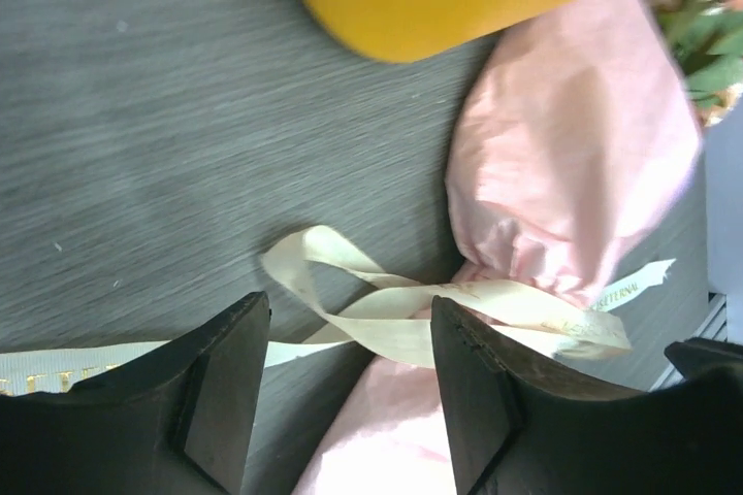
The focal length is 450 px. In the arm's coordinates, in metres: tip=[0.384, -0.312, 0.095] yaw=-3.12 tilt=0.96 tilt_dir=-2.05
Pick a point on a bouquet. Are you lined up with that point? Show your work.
Bouquet: at (728, 36)
Going straight down, the gripper lands at: (253, 276)
Gap right in the image ≈ 0.264 m
Gap up in the image ≈ 0.140 m
Image right, in the arm's axes = (cos(yaw), sin(yaw)) = (cos(-3.12), sin(-3.12)) = (-1.000, -0.022)
Image up, in the arm's axes = (-sin(yaw), cos(yaw)) = (0.022, -1.000)
Move = gap right × image right + gap up × image up = 0.264 × (-1.000, -0.022) + 0.140 × (0.022, -1.000) = (-0.261, -0.146) m
Goal = tip + move = (0.384, -0.312) + (-0.261, -0.146) = (0.123, -0.458) m
Length of the move = √((-0.261)² + (-0.146)²) = 0.299 m
Lined up (within 0.02 m)? 0.299 ≥ 0.02, so no
